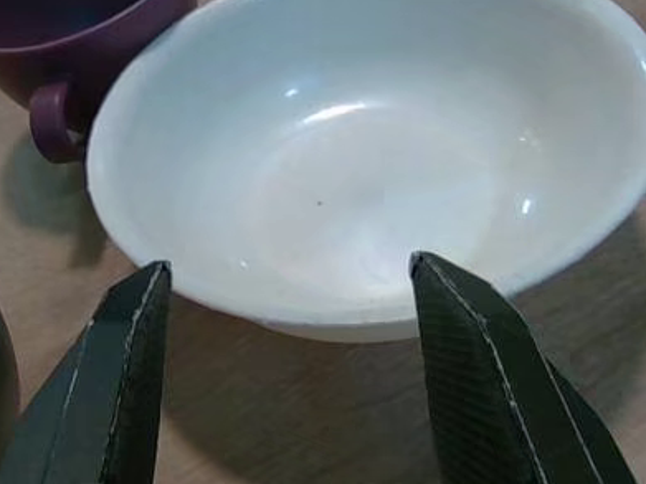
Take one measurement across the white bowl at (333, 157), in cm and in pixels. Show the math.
Actual size ≈ 14.9 cm
Edges: (120, 246), (641, 31)
Size in the image = √((641 − 120)² + (246 − 31)²) = 564 px
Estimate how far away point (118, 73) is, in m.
0.235
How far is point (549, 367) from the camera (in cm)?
7.6
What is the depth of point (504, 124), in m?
0.214
